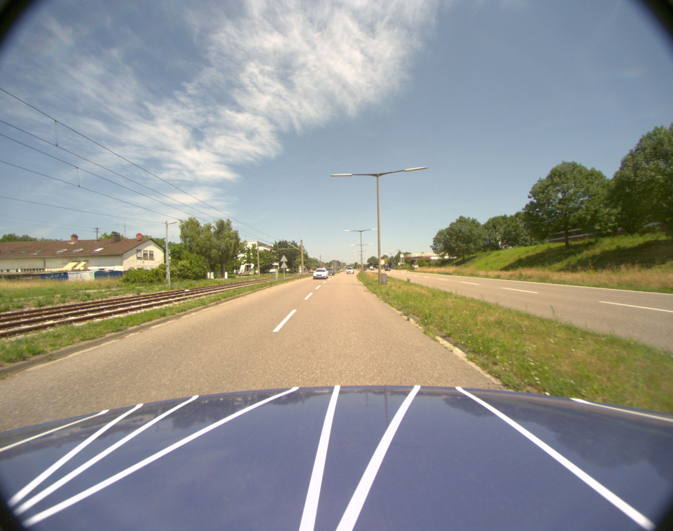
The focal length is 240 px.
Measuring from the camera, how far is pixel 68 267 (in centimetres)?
3200

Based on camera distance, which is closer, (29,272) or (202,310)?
(202,310)

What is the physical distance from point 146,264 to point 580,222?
58052 mm

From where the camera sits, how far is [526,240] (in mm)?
47589

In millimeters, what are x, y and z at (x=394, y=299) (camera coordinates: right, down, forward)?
(2505, 1382, 10467)

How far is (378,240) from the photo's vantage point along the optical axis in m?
18.2

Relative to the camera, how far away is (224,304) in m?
11.0

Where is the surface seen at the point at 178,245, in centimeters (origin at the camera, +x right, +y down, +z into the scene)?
(-4873, -695, 7213)

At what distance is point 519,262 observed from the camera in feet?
106

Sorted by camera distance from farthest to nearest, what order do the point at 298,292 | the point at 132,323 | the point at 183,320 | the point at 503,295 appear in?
the point at 298,292 → the point at 503,295 → the point at 183,320 → the point at 132,323

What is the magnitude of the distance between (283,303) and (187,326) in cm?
473

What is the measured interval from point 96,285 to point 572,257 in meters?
49.4

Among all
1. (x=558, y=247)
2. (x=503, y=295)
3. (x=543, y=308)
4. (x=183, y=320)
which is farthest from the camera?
(x=558, y=247)

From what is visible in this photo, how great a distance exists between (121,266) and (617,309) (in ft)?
155

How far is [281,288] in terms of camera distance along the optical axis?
18.7m

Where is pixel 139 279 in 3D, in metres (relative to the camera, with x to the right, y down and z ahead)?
(-21.50, 1.20, 25.65)

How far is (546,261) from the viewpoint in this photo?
93.5 ft

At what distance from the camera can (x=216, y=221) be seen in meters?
47.0

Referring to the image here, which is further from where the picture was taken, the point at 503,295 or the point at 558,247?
the point at 558,247

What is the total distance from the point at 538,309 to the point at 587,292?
235 inches

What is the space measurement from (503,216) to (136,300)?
70.9m

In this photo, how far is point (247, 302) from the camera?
39.1ft

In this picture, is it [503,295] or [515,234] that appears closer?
[503,295]
